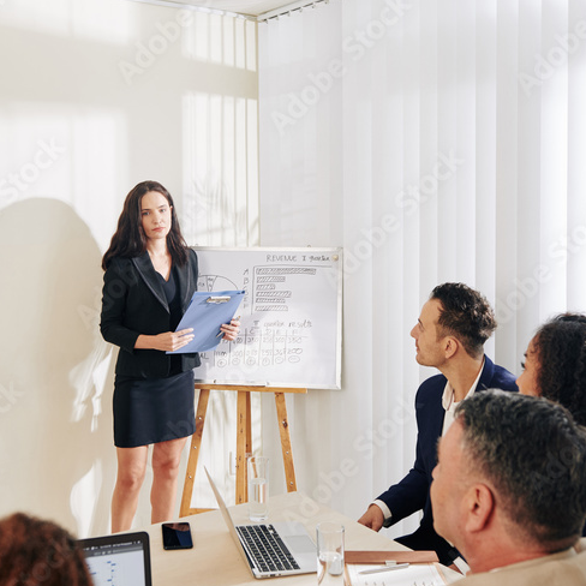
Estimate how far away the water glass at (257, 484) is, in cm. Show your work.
Endpoints: (256, 455), (259, 522)
Real span: about 20.2 cm
Span in pixels = sqrt((259 - 256)^2 + (522 - 455)^2) = 67 px
Focal length: about 740 px
Distance = focal length * real span / span in pixels = 740 * 20.2 / 67 = 223.1 cm
